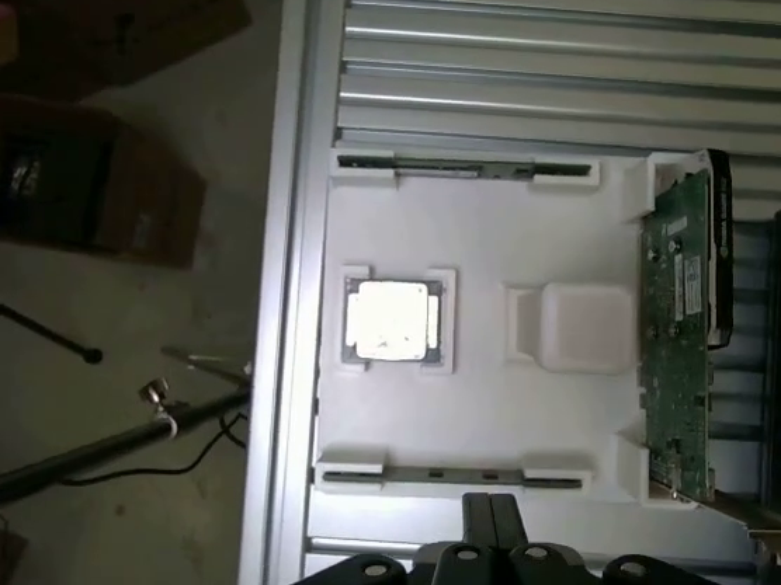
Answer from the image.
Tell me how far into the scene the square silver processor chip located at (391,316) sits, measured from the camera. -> I'd say 29.8 cm.
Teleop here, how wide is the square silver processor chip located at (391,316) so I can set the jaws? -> roughly 5.1 cm
